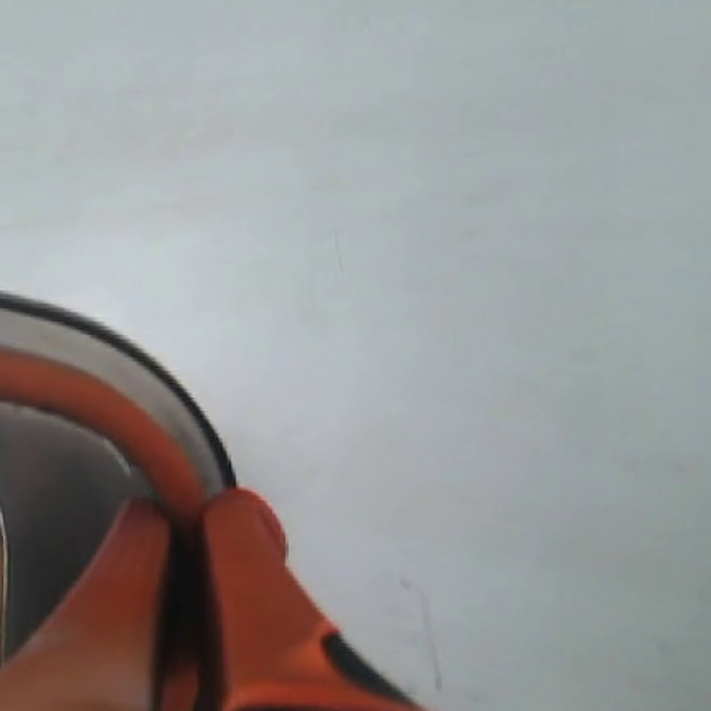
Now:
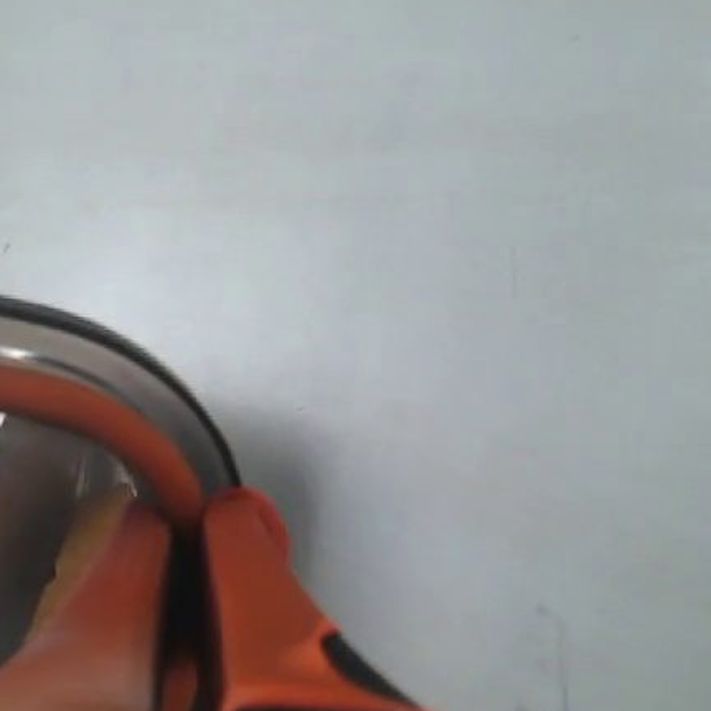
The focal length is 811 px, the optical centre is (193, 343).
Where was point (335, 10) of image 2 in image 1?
[142, 23]
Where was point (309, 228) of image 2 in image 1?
[146, 241]
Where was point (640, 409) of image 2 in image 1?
[453, 381]
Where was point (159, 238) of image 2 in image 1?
[13, 267]
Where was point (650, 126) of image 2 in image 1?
[430, 105]
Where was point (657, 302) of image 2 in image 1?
[455, 275]
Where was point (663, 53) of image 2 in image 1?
[434, 32]
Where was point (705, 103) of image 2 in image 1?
[475, 76]
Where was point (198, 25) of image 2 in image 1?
[21, 51]
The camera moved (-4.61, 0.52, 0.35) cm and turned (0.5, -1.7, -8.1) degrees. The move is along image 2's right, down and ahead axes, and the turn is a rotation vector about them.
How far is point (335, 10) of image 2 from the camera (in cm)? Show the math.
Match in image 1: (142, 23)
Lens distortion: small
With the camera's turn undone = (142, 23) rotated by (-0.5, 1.7, 8.1) degrees = (211, 29)
Parallax in x = 211 - 335 = -124 px
Pixels from centre = 211 - 193 = 18 px
Depth = (focal length * move right - pixels from centre * move ahead) / parallax = (811 * (-4.61) - 18 * 0.35) / (-124) = (-3738.71 - 6.3) / (-124) = -3745.01 / (-124) = 30.2 cm
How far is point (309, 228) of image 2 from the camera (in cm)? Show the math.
Match in image 1: (146, 241)
Lens distortion: small
With the camera's turn undone = (146, 241) rotated by (-0.5, 1.7, 8.1) degrees = (184, 244)
Parallax in x = 184 - 309 = -125 px
Pixels from centre = 184 - 193 = -9 px
Depth = (focal length * move right - pixels from centre * move ahead) / parallax = (811 * (-4.61) - (-9) * 0.35) / (-125) = (-3738.71 - (-3.15)) / (-125) = -3735.56 / (-125) = 29.9 cm
